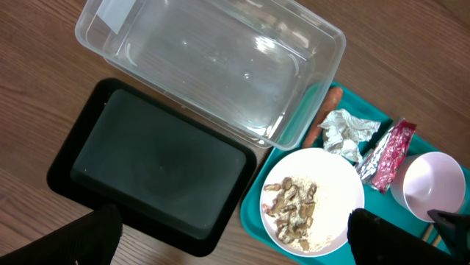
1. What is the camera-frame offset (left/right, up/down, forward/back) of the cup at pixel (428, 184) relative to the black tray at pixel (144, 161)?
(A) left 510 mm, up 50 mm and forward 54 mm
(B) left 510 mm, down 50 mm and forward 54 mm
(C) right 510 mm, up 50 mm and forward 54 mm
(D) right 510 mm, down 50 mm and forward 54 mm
(D) right 510 mm, down 50 mm and forward 54 mm
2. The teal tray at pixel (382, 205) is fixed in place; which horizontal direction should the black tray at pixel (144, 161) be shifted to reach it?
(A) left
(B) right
(B) right
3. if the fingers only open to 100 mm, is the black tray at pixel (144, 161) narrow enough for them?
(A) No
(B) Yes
(A) No
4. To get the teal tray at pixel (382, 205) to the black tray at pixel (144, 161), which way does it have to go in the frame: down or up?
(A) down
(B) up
(B) up
